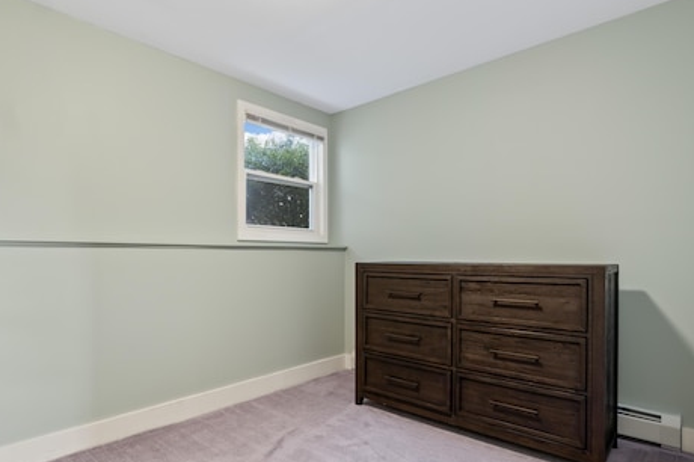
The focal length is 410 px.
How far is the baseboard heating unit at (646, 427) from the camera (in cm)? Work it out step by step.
Opposite edges: (617, 421), (682, 433)
Real size ≈ 34.5 cm
Size in pixels = √((682 - 617)² + (433 - 421)²) = 66 px
Distance = focal length · real size / size in pixels = 410 · 34.5 / 66 = 214.3 cm
